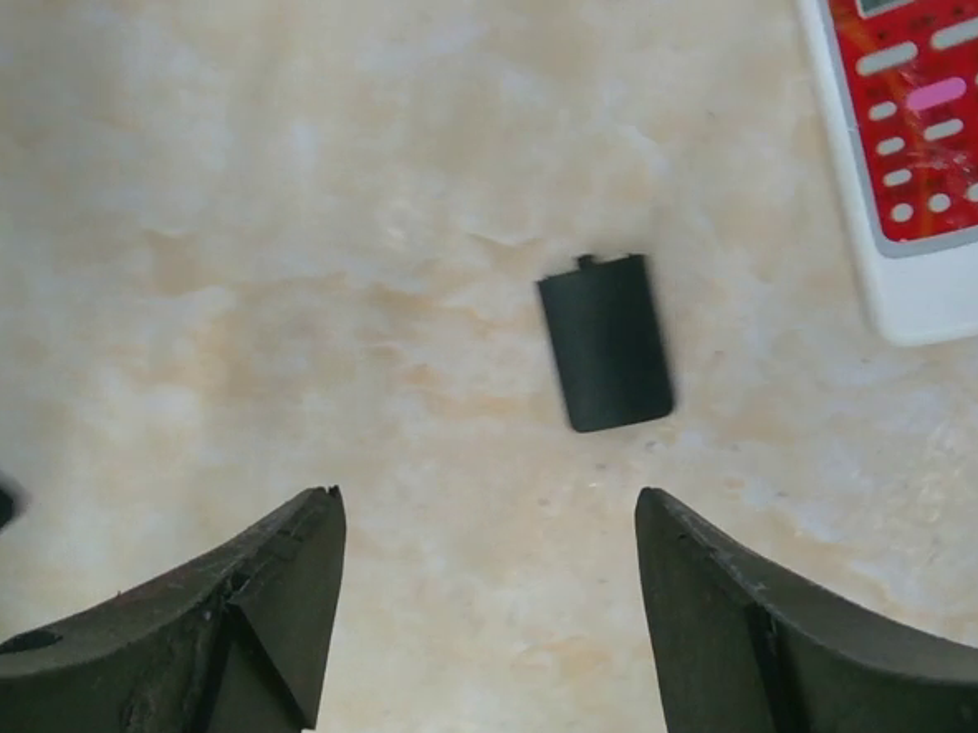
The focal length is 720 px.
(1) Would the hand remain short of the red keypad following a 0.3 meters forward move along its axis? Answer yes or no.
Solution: No
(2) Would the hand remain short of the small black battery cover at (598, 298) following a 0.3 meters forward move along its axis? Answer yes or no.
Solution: No
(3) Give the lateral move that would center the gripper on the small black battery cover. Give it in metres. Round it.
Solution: Right: 0.04 meters
